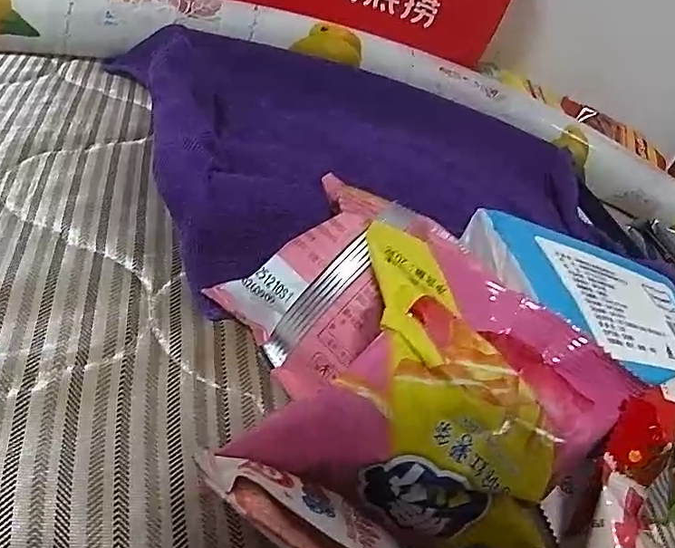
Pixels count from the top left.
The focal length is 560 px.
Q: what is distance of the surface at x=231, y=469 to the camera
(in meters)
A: Somewhere near 0.112 m.
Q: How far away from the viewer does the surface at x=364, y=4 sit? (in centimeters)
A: Approximately 42.3 cm.
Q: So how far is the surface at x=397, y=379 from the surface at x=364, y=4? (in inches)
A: Straight line: 15.1 in.
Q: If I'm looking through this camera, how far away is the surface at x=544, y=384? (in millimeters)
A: It's 156 mm away.
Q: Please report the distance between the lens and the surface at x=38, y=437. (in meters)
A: 0.137 m or so.
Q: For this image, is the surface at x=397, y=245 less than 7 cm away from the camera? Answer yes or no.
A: No.
